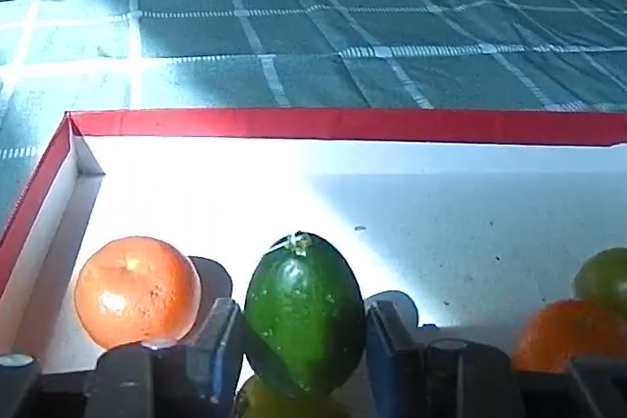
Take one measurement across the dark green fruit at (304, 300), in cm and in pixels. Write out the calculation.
Physical size: about 3.6 cm
Opposite edges: (304, 233), (304, 394)
Size in the image = 394 - 233 = 161 px
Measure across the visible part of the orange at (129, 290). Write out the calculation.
Physical size: about 4.4 cm
Opposite edges: (73, 298), (199, 281)
Size in the image = sqrt((199 - 73)^2 + (298 - 281)^2) = 127 px
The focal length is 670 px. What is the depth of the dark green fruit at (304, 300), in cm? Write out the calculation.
Distance from the camera = focal length * physical size / size in the image = 670 * 3.6 / 161 = 15.0 cm
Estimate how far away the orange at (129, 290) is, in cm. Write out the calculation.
Distance from the camera = focal length * physical size / size in the image = 670 * 4.4 / 127 = 23.2 cm
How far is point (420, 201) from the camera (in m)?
0.320
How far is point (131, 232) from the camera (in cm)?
29.1
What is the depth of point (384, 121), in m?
0.332
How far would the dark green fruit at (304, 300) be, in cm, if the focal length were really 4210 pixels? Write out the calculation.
Distance from the camera = focal length * physical size / size in the image = 4210 * 3.6 / 161 = 94.1 cm
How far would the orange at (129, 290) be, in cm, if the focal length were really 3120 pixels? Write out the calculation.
Distance from the camera = focal length * physical size / size in the image = 3120 * 4.4 / 127 = 108.1 cm
